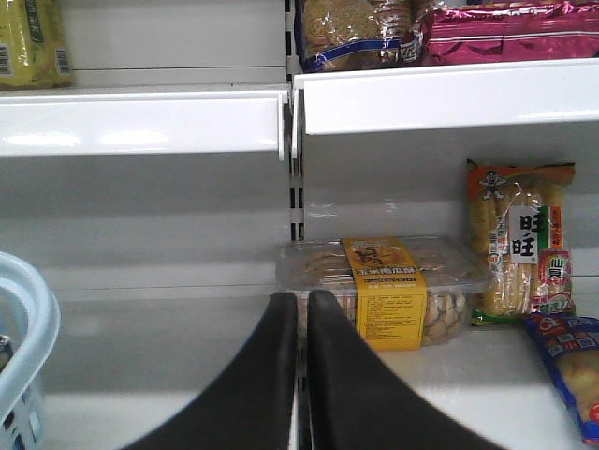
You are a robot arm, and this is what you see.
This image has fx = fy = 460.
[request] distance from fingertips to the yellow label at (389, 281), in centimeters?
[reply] 39.2 cm
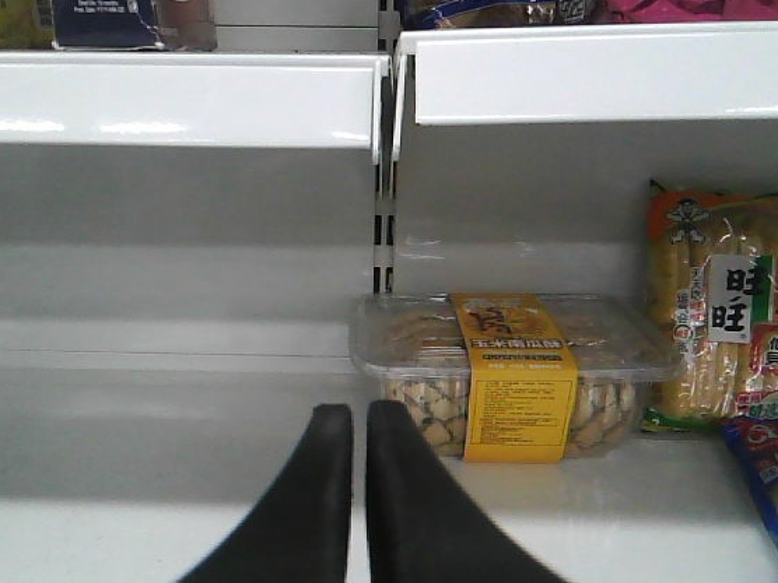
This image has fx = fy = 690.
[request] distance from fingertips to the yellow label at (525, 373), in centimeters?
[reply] 38.5 cm
